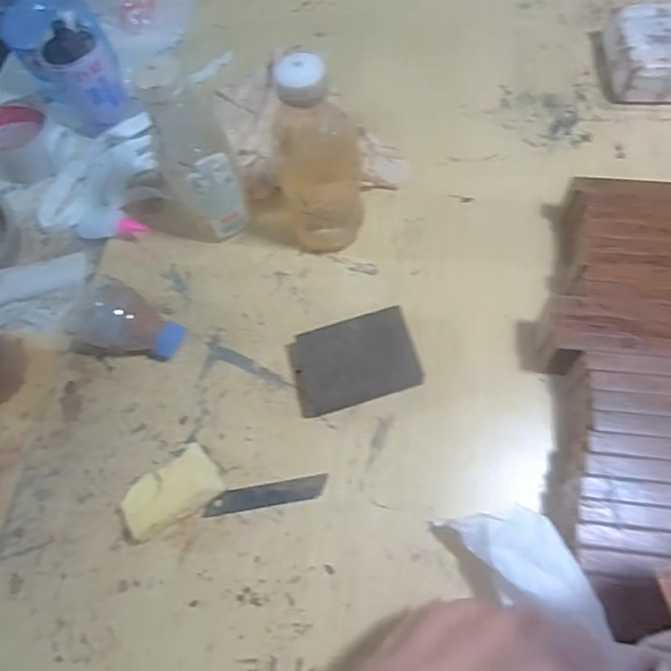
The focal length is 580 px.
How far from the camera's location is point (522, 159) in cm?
59.6

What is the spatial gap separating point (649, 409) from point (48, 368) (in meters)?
0.531

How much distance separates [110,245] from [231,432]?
244mm

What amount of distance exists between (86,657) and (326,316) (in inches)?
12.43

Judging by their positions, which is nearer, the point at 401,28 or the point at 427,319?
the point at 427,319

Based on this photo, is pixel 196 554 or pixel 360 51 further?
pixel 360 51

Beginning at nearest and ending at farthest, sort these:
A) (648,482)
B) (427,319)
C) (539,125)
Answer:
(648,482) < (427,319) < (539,125)

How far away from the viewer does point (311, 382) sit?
516 millimetres

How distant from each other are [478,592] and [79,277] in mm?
470

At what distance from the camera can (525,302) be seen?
0.535m

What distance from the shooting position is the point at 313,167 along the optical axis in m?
0.464

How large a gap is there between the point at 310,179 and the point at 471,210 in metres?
0.195

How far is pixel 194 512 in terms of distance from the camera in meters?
0.501

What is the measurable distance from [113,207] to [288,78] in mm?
295

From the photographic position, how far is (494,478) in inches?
19.26

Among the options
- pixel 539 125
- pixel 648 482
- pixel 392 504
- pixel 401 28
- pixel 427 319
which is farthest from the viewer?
pixel 401 28

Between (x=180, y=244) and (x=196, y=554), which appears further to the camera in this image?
(x=180, y=244)

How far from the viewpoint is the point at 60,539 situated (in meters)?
0.509

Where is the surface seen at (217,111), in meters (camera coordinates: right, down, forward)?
(-0.137, -0.262, 0.648)

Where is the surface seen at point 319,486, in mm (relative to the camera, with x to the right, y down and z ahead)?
(-12, 119, 499)

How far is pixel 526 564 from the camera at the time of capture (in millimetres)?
411

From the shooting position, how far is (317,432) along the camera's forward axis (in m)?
0.518

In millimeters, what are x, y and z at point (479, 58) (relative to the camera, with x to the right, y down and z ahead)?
(175, -335, 654)
